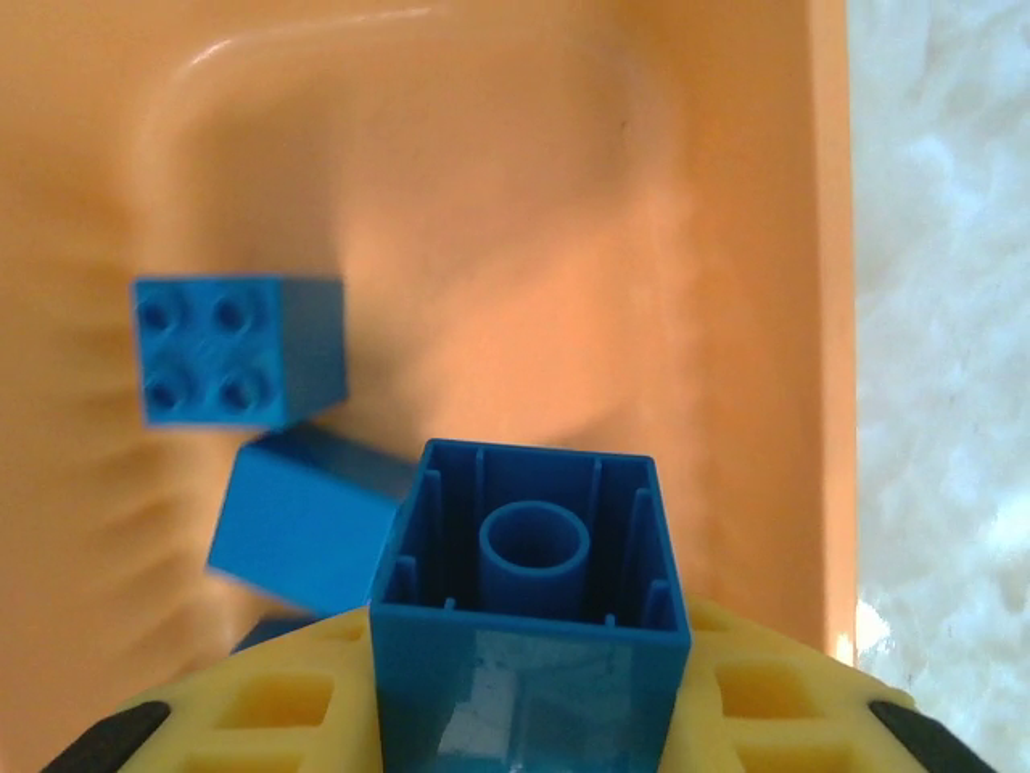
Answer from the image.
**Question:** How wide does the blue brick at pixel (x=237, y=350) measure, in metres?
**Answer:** My estimate is 0.031 metres.

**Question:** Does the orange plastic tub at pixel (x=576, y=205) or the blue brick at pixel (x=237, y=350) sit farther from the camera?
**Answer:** the orange plastic tub

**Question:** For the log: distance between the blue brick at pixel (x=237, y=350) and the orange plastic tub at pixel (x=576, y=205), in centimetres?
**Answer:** 8.8 centimetres or so.

